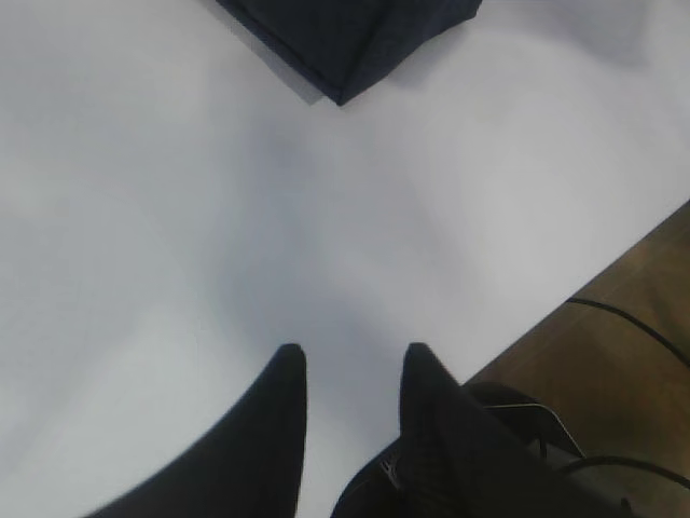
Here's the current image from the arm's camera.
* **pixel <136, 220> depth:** 244 millimetres
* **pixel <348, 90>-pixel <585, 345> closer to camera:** Pixel <348, 90>
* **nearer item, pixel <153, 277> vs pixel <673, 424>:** Pixel <153, 277>
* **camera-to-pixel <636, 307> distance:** 1197 millimetres
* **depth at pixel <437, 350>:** 250 millimetres
